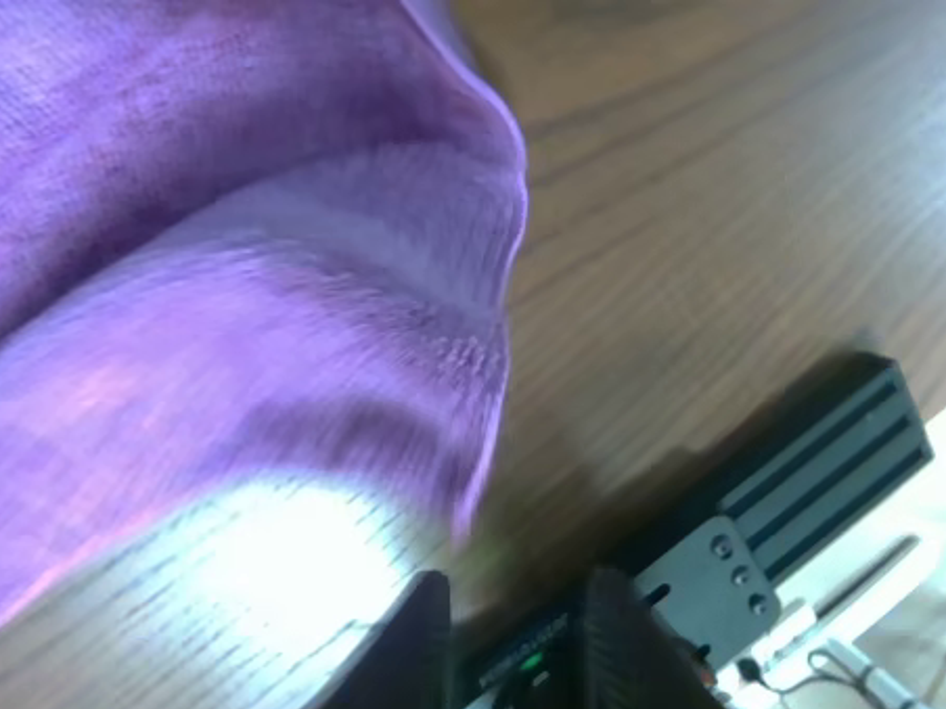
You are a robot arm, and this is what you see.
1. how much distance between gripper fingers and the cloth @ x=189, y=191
18.1 centimeters.
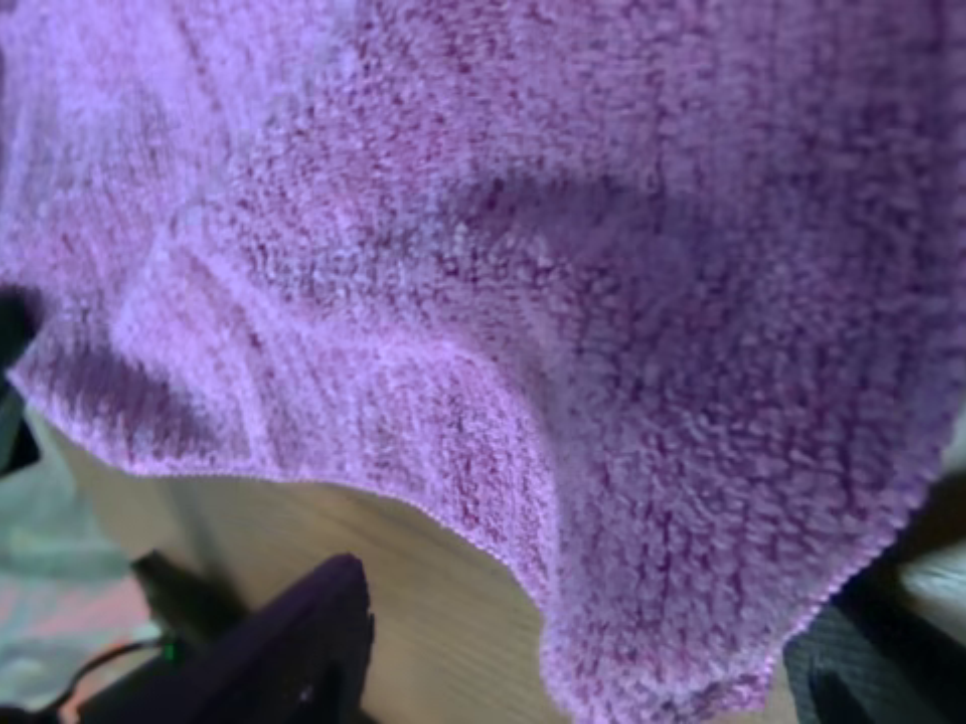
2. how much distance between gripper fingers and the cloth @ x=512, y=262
4.9 centimeters.
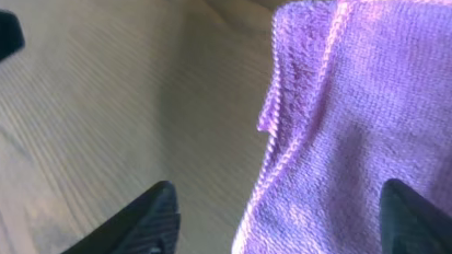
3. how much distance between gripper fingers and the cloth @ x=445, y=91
6.1 centimeters.
